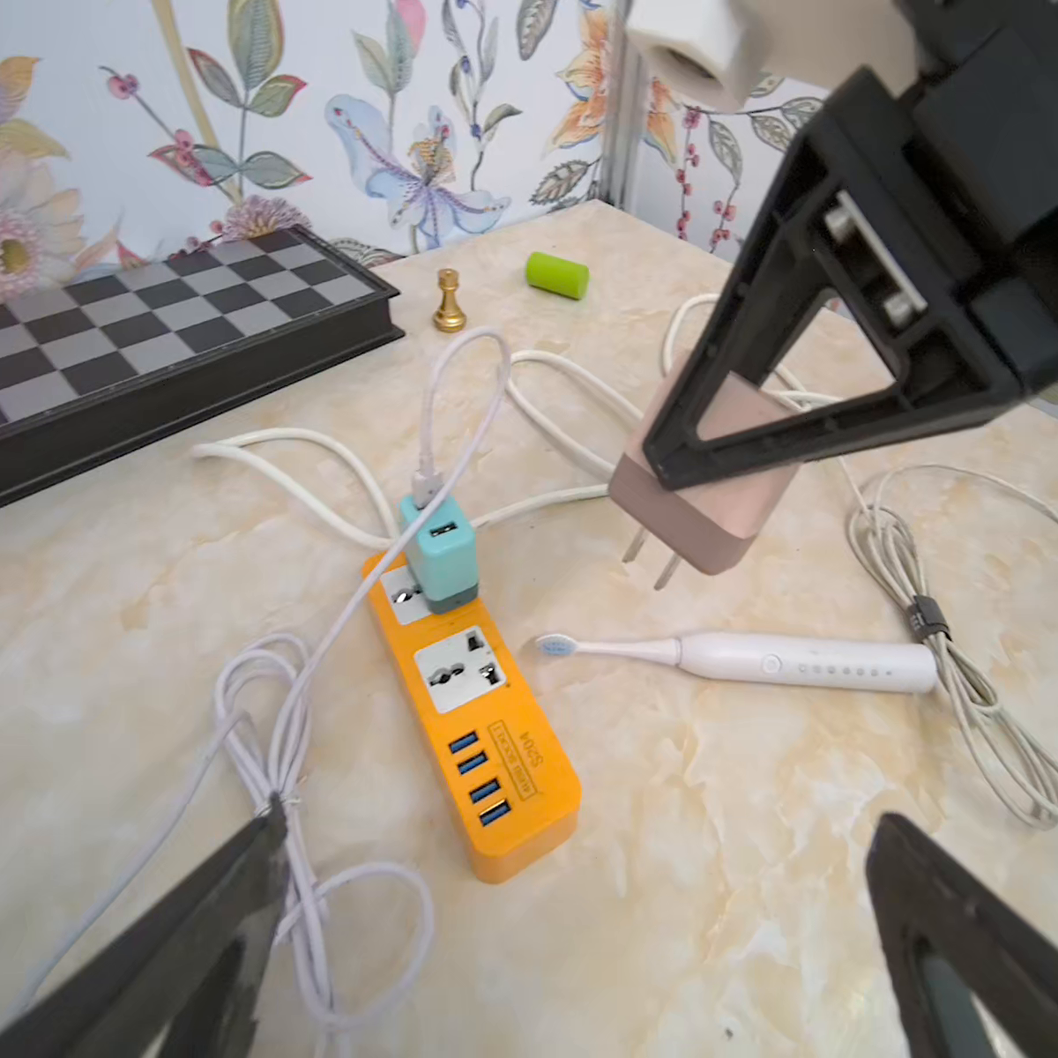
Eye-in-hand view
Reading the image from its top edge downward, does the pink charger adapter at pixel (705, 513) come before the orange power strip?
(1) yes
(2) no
(1)
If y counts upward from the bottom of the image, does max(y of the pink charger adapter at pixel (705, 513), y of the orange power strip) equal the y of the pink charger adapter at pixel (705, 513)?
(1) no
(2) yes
(2)
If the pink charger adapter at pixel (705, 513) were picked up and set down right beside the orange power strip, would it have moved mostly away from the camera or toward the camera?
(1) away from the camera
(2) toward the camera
(1)
